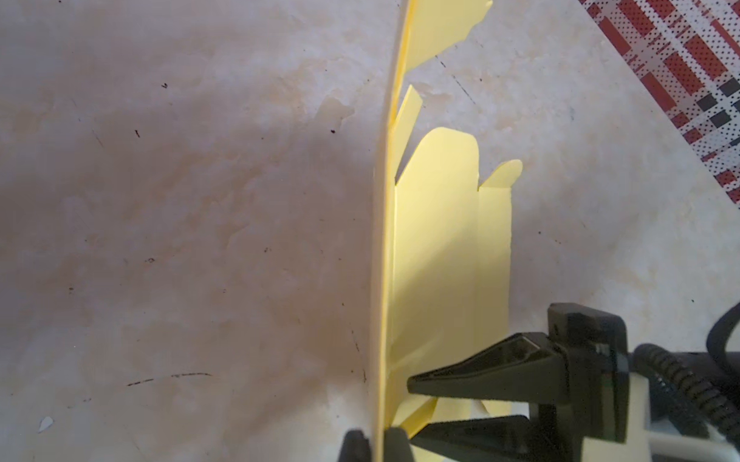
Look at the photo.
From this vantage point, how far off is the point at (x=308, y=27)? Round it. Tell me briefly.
Looking through the camera, the point at (x=308, y=27) is about 16 inches away.

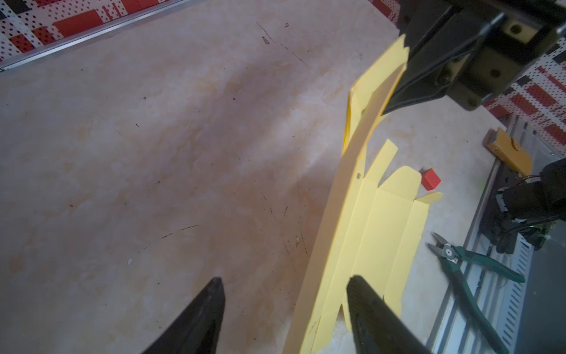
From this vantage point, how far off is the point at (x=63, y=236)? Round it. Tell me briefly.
Looking through the camera, the point at (x=63, y=236) is about 10 inches away.

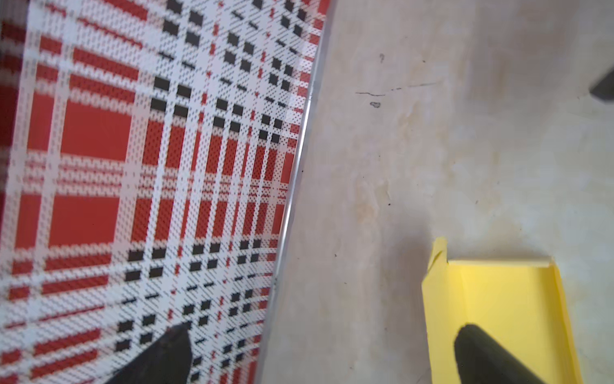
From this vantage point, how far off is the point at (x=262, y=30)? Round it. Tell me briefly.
Looking through the camera, the point at (x=262, y=30) is about 21 inches away.

